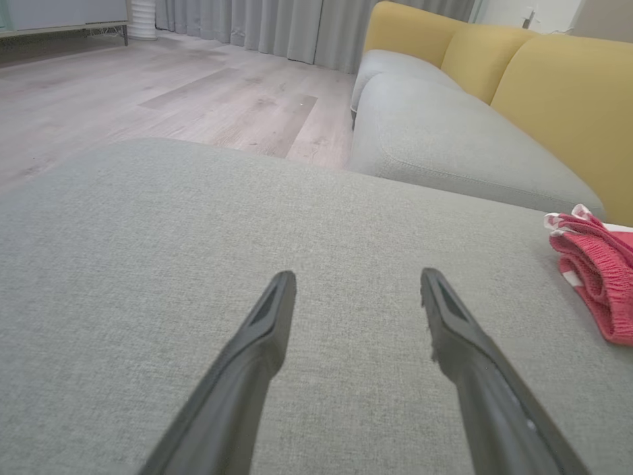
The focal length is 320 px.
<question>Find the depth of the yellow backrest at [627, 112]. Reply in plain English.</question>
<answer>The yellow backrest at [627, 112] is at a depth of 27.3 inches.</answer>
<question>Which is further into the scene, pixel [451, 34] or pixel [612, 344]? Reply in plain English.</question>
<answer>Of the two, pixel [451, 34] and pixel [612, 344], the farther is pixel [451, 34].</answer>
<question>Based on this photo, what's the distance between pixel [424, 256] and the yellow backrest at [627, 112]? Reply in plain English.</question>
<answer>The real-world distance between pixel [424, 256] and the yellow backrest at [627, 112] is approximately 33.1 inches.</answer>
<question>distance pixel [612, 344] and pixel [22, 146]
Reply in plain English.</question>
<answer>Straight-line distance, pixel [612, 344] to pixel [22, 146]: 61.8 inches.</answer>
<question>Q: distance between pixel [451, 34] and pixel [161, 16]? Reply in plain English.</question>
<answer>Measured in 3D, the distance from pixel [451, 34] to pixel [161, 16] is 116.2 inches.</answer>
<question>Distance between pixel [270, 94] and pixel [494, 313] please
Reply in plain English.</question>
<answer>The 3D distance between pixel [270, 94] and pixel [494, 313] comes to 88.3 inches.</answer>
